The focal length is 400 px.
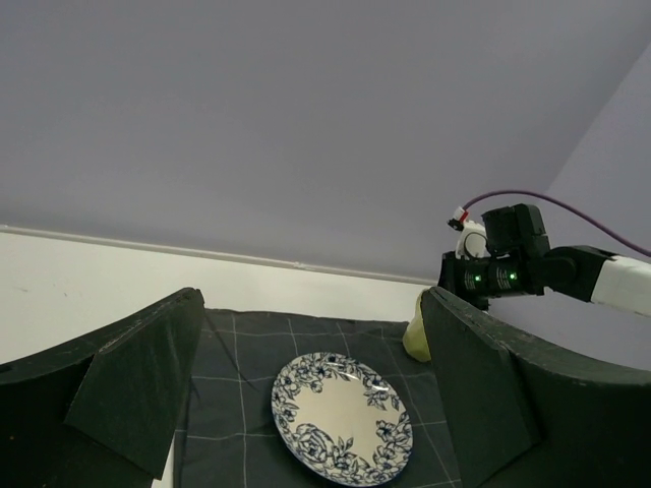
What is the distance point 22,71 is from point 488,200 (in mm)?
902

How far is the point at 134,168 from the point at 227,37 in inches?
10.33

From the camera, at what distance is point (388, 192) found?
2.766 ft

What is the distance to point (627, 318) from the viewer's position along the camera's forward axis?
0.78 m

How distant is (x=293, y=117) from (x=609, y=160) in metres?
0.68

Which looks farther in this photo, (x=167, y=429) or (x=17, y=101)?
(x=17, y=101)

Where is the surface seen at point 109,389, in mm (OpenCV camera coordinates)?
(-48, 31, 87)

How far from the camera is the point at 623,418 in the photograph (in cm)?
5.2

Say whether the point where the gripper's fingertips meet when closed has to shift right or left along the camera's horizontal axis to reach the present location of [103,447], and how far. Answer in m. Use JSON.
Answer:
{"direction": "left", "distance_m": 0.043}

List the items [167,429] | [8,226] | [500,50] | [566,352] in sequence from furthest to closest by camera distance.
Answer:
1. [500,50]
2. [8,226]
3. [167,429]
4. [566,352]

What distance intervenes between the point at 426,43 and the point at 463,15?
0.07 m

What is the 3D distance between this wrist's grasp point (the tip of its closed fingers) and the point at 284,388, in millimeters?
460

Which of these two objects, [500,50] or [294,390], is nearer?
[294,390]

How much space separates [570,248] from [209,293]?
1.812 feet

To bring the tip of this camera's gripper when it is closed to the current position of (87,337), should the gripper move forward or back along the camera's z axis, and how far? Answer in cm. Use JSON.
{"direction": "back", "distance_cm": 5.3}

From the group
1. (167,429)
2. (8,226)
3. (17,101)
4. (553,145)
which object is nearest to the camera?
(167,429)

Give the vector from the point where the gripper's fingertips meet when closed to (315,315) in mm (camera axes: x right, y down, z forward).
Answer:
(-18, 109, 604)

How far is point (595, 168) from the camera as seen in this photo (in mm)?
870

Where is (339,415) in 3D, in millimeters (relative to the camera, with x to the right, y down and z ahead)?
(16, 239, 572)

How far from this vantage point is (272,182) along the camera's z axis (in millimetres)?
753

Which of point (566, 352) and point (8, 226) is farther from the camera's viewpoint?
point (8, 226)

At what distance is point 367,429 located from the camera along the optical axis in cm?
57.1

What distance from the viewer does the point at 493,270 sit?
54.6cm

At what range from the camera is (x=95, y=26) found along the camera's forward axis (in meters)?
0.54

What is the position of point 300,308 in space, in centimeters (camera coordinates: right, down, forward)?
(-5.3, 11.1, 75.4)

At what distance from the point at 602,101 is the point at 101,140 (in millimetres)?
997

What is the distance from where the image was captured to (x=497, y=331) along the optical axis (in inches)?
3.81
